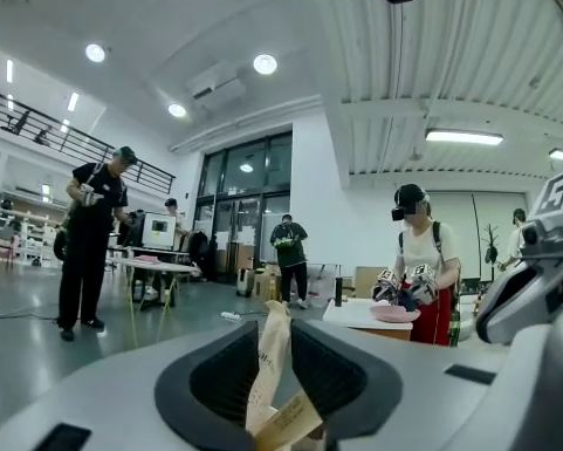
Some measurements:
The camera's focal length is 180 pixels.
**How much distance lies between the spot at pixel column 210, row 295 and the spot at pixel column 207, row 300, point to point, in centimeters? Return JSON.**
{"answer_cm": 35.2}

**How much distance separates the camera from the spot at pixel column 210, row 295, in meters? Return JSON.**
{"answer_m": 2.932}

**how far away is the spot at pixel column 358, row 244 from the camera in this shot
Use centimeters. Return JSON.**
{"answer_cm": 337.6}

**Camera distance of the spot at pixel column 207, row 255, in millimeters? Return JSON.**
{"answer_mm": 4593}

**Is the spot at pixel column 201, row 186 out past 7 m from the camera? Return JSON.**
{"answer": false}

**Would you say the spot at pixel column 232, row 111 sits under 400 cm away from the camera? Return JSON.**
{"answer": false}

